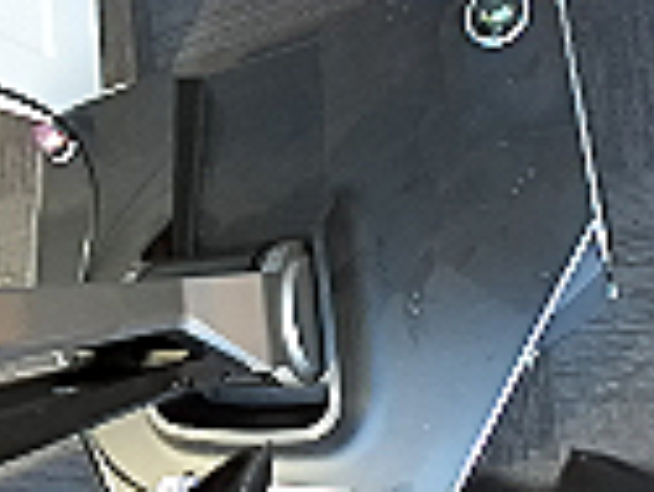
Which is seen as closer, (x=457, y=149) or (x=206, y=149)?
(x=457, y=149)

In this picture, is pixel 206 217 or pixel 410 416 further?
pixel 206 217

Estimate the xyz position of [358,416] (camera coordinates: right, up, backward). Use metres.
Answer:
(0.029, -0.153, -0.409)

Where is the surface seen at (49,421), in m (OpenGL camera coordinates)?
(-0.124, -0.079, -0.207)

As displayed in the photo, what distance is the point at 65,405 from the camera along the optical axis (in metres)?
0.216

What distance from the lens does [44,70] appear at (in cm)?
75.7

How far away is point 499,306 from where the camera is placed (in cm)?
37.8

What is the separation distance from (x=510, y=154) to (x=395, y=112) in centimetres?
11.6

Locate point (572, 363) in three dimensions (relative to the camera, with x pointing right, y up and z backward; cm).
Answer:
(34.3, -16.4, -62.5)

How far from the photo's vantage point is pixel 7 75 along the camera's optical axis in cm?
70.7

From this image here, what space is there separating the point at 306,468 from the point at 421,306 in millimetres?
184

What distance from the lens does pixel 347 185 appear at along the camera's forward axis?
448 millimetres

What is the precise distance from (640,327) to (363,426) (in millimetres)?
434

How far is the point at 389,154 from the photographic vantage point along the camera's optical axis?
0.437m

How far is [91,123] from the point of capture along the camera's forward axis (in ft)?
1.976

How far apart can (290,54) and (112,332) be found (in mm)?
423

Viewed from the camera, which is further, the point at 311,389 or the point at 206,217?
the point at 206,217

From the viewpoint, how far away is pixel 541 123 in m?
0.387

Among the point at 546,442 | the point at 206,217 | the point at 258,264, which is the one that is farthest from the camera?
the point at 546,442

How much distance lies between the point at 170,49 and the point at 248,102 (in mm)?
444

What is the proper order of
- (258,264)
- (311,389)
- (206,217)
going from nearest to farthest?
(258,264) < (311,389) < (206,217)

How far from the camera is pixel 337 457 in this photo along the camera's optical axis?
411mm

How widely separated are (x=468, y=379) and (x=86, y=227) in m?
0.483
